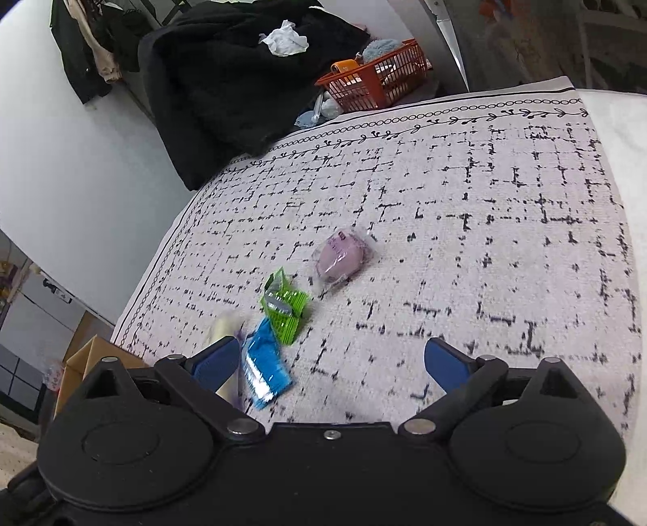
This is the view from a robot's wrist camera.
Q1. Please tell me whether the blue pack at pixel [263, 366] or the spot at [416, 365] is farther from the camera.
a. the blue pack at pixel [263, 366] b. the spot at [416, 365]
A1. a

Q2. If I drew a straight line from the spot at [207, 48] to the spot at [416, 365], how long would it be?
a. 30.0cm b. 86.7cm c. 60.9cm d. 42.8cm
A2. c

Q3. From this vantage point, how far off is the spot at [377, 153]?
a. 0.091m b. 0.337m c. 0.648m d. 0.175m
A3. b

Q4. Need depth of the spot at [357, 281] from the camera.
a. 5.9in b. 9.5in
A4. b

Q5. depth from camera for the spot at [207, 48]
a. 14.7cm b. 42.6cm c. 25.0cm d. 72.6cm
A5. b

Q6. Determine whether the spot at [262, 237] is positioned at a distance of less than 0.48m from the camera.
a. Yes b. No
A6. a

